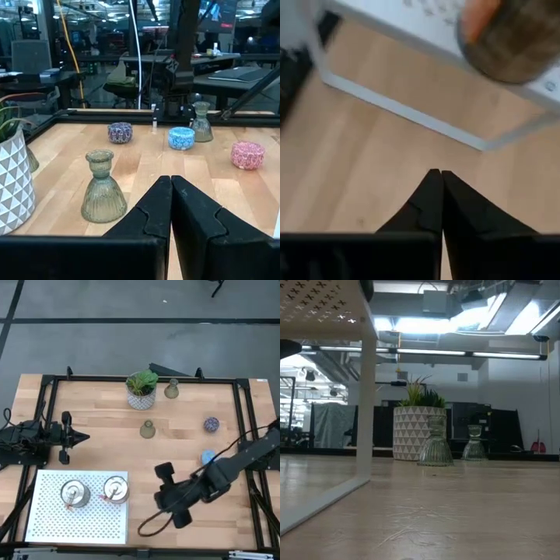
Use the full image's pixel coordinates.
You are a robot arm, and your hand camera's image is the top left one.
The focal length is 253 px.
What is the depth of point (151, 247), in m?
0.03
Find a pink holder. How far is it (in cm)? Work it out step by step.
Pixel: (247, 156)
Edges: (245, 170), (249, 142)
Size in the image = sqrt((249 - 245)^2 + (170 - 142)^2) = 28 px
Real size: about 5.9 cm
Depth = focal length * real size / size in the image = 253 * 5.9 / 28 = 53.3 cm
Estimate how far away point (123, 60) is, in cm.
144.9
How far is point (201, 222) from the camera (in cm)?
6.6
